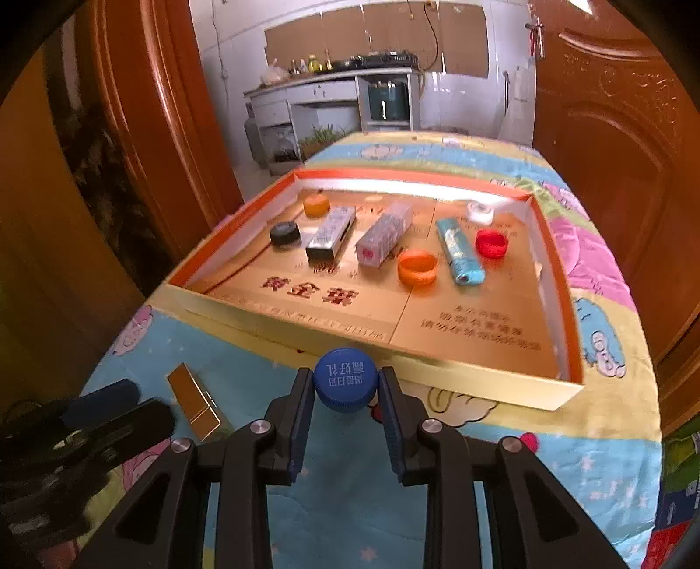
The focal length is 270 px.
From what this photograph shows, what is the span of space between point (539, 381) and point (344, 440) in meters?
0.104

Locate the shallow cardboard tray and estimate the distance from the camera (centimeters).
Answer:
(437, 381), 13.5 centimeters

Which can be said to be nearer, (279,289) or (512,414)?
(512,414)

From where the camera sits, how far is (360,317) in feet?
0.547

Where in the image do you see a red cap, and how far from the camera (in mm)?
(492, 243), 210 mm

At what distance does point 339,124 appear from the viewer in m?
1.699

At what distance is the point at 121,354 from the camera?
0.189 m

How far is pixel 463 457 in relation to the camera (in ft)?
0.205

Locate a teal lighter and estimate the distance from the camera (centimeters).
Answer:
[459, 251], 19.7 centimeters

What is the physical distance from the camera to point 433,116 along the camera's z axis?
5.140ft

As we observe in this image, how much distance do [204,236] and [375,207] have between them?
0.754 feet

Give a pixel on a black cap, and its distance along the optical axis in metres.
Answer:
[284,234], 0.249 metres

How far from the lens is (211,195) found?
0.311 m

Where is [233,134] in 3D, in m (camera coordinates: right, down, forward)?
(-1.180, -1.784, 2.190)

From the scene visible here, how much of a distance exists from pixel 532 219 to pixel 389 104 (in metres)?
1.674

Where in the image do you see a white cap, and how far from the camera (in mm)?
(479, 212), 235 mm

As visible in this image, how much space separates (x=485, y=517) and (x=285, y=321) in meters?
0.152

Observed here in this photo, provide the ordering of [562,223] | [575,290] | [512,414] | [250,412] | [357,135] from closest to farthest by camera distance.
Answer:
[512,414], [250,412], [575,290], [562,223], [357,135]

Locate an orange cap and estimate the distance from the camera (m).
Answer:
(418, 267), 0.199 m

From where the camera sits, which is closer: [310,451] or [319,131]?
[310,451]

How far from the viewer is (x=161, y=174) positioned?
23.3 cm

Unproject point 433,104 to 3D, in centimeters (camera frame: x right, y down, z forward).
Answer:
(63.6, -149.3, 150.2)

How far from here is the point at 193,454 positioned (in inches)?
2.45
